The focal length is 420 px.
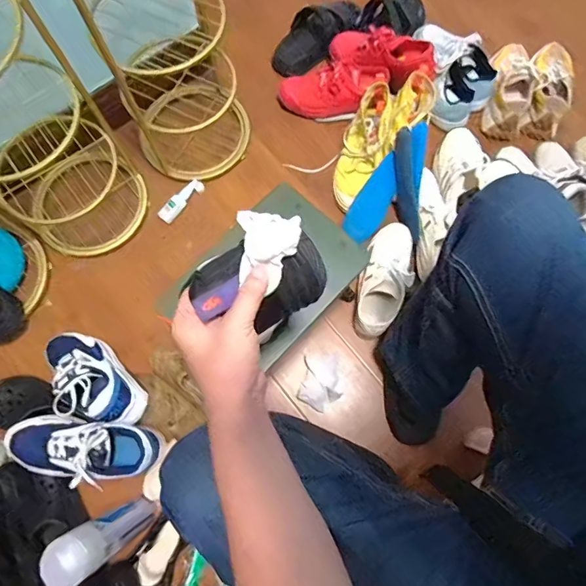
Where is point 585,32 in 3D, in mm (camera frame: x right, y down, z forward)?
(857, -765, 1236)

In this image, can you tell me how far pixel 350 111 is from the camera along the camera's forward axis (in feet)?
3.303

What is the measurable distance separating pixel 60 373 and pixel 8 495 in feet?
0.711

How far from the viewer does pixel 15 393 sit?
2.690 ft

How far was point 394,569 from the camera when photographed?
0.411 meters

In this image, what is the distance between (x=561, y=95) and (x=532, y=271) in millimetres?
766

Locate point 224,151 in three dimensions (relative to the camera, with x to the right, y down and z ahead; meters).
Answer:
(-0.164, -0.340, 1.009)

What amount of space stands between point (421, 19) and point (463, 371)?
946 millimetres

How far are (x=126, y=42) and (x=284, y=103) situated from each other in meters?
0.386

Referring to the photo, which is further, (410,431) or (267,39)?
(267,39)

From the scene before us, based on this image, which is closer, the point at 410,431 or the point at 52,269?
the point at 410,431

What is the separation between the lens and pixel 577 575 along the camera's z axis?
428 millimetres

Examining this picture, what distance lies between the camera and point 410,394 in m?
0.767

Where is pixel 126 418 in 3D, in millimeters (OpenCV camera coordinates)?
(-300, 227, 761)

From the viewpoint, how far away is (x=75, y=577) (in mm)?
547

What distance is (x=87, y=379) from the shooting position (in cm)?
74.6

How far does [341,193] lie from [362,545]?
2.369 ft

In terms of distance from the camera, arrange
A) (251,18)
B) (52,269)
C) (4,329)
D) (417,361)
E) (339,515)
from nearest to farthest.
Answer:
1. (339,515)
2. (417,361)
3. (4,329)
4. (52,269)
5. (251,18)

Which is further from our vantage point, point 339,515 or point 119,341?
point 119,341

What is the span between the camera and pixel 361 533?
0.426m

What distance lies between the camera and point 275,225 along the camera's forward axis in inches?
14.70

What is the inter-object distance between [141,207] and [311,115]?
1.503ft

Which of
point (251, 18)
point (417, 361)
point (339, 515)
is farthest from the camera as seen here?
point (251, 18)
